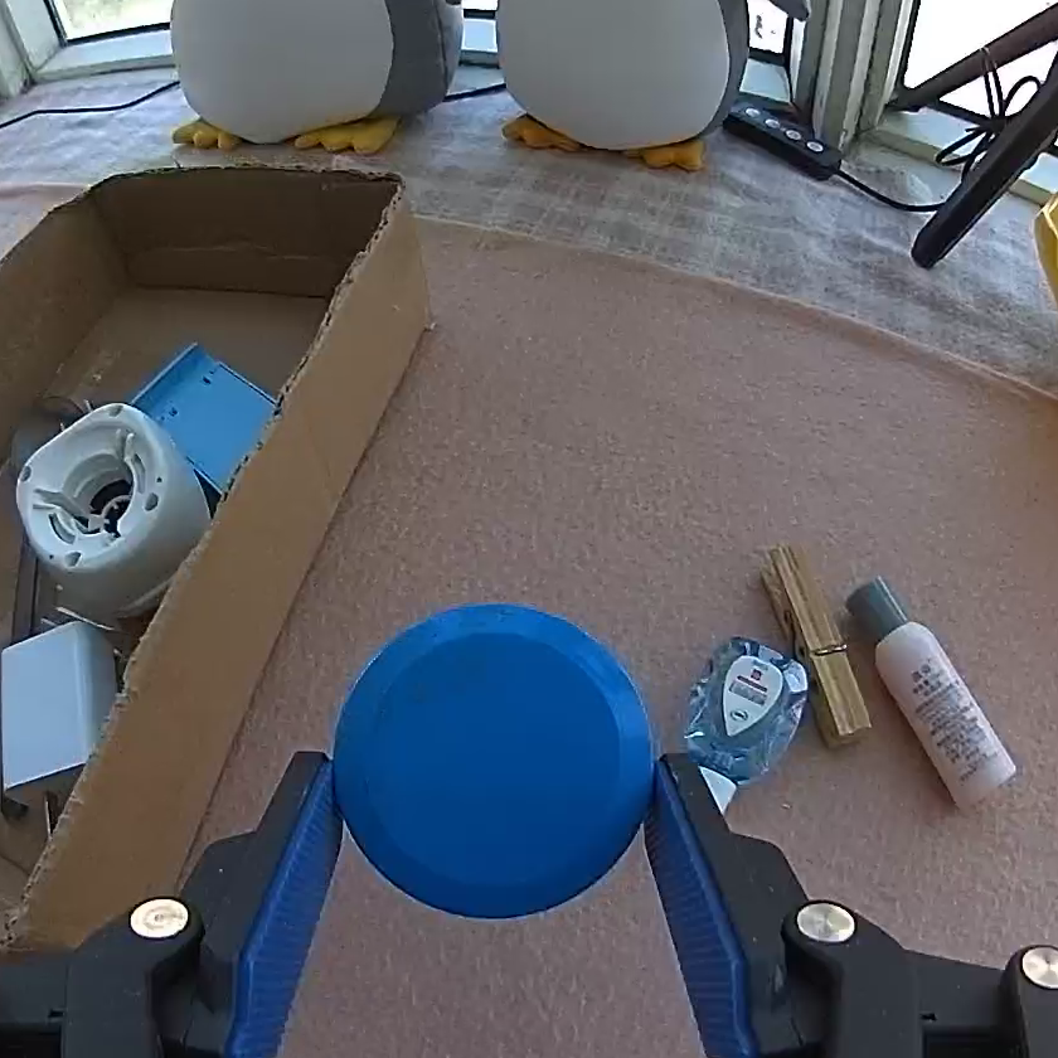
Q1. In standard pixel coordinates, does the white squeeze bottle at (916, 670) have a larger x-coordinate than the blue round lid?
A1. yes

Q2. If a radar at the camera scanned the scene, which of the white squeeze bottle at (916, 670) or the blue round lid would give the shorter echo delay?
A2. the blue round lid

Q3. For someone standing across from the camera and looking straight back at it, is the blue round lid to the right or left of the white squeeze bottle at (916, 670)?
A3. right

